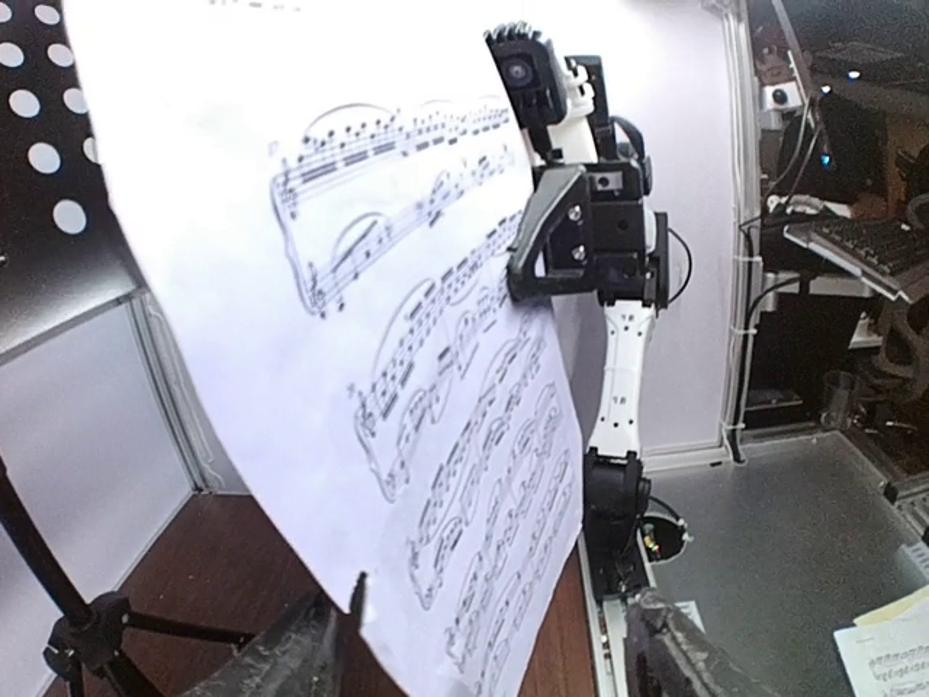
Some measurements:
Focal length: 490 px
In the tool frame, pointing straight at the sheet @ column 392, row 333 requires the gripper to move up.
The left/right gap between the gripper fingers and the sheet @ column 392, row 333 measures 2.1 cm left.
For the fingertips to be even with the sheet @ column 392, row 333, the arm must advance 4.2 cm.
